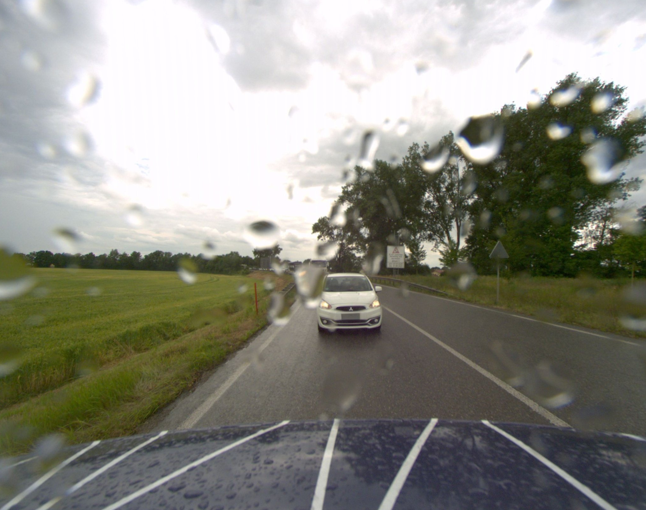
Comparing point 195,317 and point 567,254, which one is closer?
point 195,317

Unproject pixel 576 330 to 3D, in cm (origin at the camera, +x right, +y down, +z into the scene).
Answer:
(664, 198, 705)

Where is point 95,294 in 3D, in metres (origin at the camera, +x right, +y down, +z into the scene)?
(-21.00, 3.75, 27.74)

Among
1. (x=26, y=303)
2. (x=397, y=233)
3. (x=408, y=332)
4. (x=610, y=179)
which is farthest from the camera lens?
(x=397, y=233)

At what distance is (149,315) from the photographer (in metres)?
14.7

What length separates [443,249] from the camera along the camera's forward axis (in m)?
34.6

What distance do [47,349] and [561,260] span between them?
4796 cm

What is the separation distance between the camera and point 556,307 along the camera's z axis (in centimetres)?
1226

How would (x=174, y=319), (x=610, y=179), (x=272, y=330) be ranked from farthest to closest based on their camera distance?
1. (x=610, y=179)
2. (x=174, y=319)
3. (x=272, y=330)

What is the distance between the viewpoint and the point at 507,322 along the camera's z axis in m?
8.31

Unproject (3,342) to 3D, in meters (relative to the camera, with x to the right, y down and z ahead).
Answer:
(-10.08, 2.79, 9.53)

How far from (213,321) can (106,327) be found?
4012 millimetres

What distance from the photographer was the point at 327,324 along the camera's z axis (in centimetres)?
712

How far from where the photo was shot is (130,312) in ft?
53.8

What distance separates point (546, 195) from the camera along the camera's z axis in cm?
3948

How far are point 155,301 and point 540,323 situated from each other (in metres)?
23.6

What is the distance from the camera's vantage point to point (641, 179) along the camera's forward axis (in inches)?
1518

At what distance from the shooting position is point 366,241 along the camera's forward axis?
2673 inches

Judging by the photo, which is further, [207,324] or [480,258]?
[480,258]

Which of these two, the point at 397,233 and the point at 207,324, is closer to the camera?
the point at 207,324

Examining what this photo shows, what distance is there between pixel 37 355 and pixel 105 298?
19.1 m

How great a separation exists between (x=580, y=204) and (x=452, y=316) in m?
47.7

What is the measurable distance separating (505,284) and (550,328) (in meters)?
19.8
